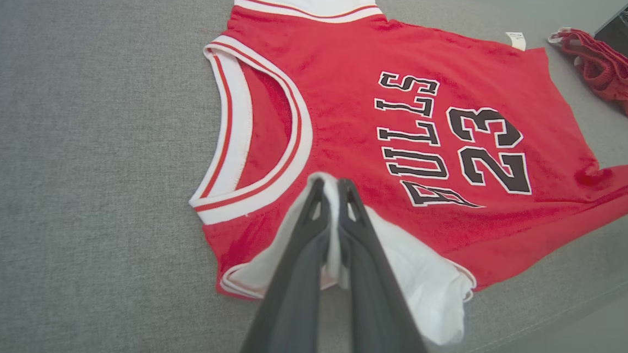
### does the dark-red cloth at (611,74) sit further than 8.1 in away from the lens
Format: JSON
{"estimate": true}

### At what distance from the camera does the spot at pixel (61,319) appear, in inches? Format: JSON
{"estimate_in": 5.7}

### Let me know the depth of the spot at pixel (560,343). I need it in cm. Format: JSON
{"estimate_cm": 23.4}

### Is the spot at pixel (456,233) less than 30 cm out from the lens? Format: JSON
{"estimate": true}

